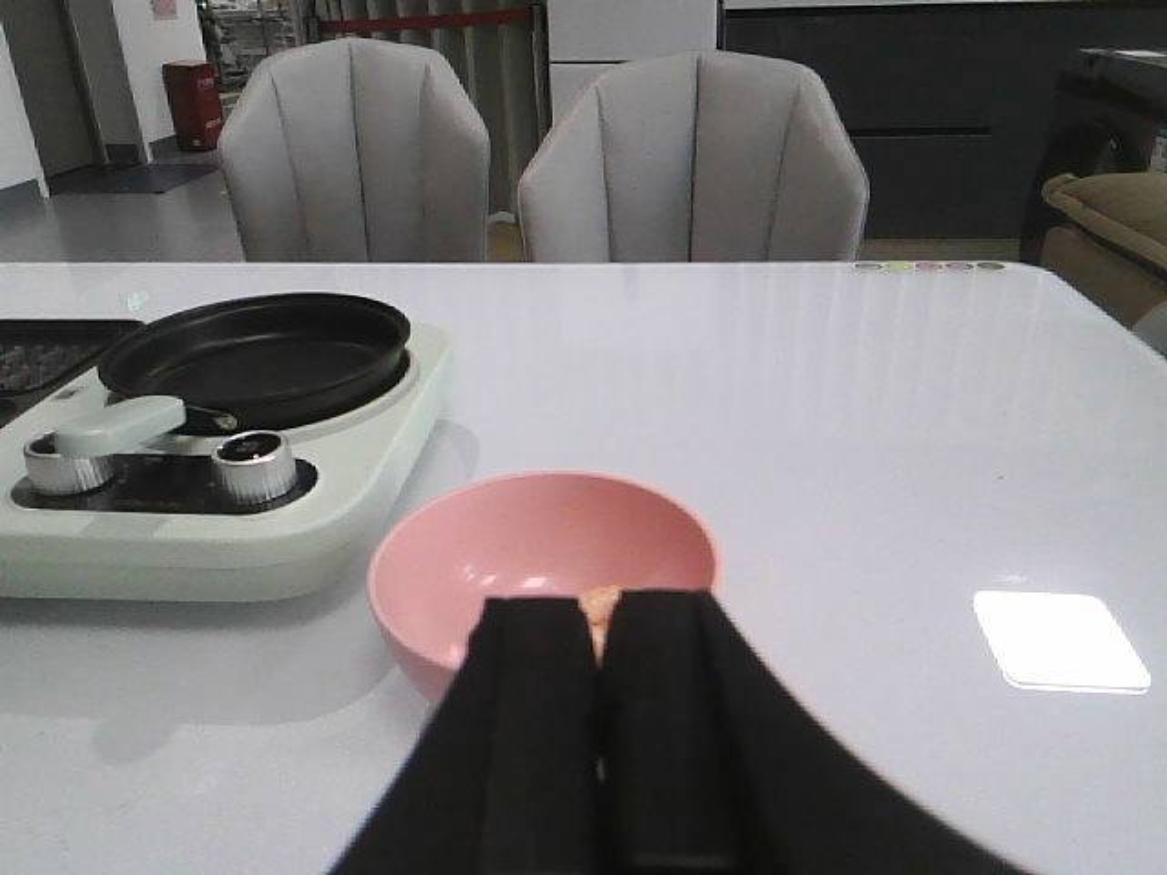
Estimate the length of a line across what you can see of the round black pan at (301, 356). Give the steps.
Real size ≈ 15.3 cm
Edges: (105, 382), (404, 346)
Size in pixels = √((404 - 105)² + (382 - 346)²) = 301 px
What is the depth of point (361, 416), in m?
0.453
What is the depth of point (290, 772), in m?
0.327
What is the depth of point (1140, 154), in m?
1.668
